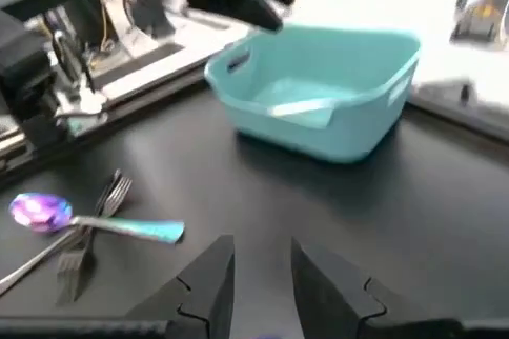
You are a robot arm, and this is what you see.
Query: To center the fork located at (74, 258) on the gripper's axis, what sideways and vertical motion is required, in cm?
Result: Left by 15.9 centimeters, down by 11.7 centimeters.
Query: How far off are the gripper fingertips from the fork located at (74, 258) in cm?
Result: 27.0 centimeters.
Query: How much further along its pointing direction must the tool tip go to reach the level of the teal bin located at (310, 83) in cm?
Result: 37.6 centimeters.
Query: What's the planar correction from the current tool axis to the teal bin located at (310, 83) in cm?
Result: Right by 9.4 centimeters, up by 3.0 centimeters.
